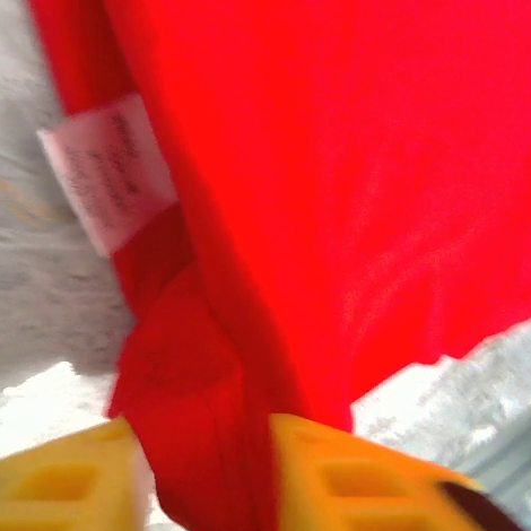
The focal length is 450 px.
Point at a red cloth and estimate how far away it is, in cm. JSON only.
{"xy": [362, 149], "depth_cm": 14.8}
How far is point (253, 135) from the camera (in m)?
0.10
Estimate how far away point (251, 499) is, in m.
0.08
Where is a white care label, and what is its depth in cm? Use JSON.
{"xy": [105, 158], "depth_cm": 10.6}
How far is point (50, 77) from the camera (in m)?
0.10
